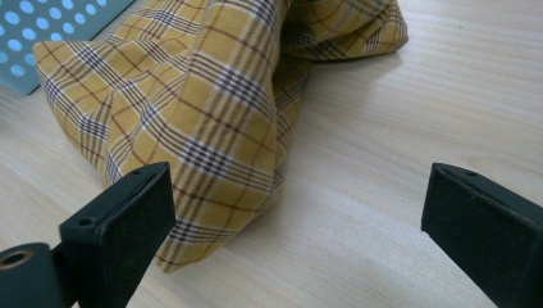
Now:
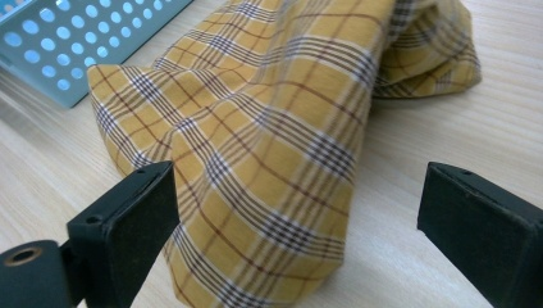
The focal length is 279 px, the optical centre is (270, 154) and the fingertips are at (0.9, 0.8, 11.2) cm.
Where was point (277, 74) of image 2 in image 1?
[201, 29]
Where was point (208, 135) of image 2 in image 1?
[146, 92]
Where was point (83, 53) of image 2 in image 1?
[36, 39]
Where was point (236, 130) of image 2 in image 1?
[167, 82]
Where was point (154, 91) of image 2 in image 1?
[99, 61]
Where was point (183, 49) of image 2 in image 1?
[130, 25]
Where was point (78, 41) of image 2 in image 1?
[29, 27]
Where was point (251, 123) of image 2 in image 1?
[181, 75]
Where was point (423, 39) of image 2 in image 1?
out of view
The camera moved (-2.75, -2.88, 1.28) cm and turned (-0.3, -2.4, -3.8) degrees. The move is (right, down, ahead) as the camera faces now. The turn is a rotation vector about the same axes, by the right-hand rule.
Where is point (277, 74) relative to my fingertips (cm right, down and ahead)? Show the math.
In image 1: (201, 29)
Lens distortion: small
With the camera's turn undone = (201, 29) rotated by (0.3, 2.4, 3.8) degrees = (222, 24)
Disparity in x = 222 - 277 = -55 px
Pixels from centre = 222 - 270 = -48 px
Depth = (focal length * move right - pixels from centre * move ahead) / disparity = (279 * (-2.75) - (-48) * 1.28) / (-55) = (-767.25 - (-61.44)) / (-55) = -705.81 / (-55) = 12.8 cm
Right of the camera = (x - centre x) * depth / focal length = (277 - 270) * 12.8 / 279 = 0.3 cm
Down from the camera = (y - centre y) * depth / focal length = (74 - 154) * 12.8 / 279 = -3.7 cm
Offset = (right, down, depth) - fingertips = (0.3, -3.7, 12.8) - (0.9, 0.8, 11.2) = (-0.6, -4.5, 1.6) cm
Would closing now pinch that exact spot? no
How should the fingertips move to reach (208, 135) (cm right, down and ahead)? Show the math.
In image 1: (146, 92)
Lens distortion: small
With the camera's turn undone = (146, 92) rotated by (0.3, 2.4, 3.8) degrees = (164, 84)
Disparity in y = 84 - 135 = -51 px
Pixels from centre = 84 - 154 = -70 px
Depth = (focal length * move down - pixels from centre * move ahead) / disparity = (279 * (-2.88) - (-70) * 1.28) / (-51) = (-803.52 - (-89.6)) / (-51) = -713.92 / (-51) = 14.0 cm
Right of the camera = (x - centre x) * depth / focal length = (208 - 270) * 14.0 / 279 = -3.1 cm
Down from the camera = (y - centre y) * depth / focal length = (135 - 154) * 14.0 / 279 = -1.0 cm
Offset = (right, down, depth) - fingertips = (-3.1, -1.0, 14.0) - (0.9, 0.8, 11.2) = (-4.0, -1.8, 2.8) cm
Would closing now pinch that exact spot? no
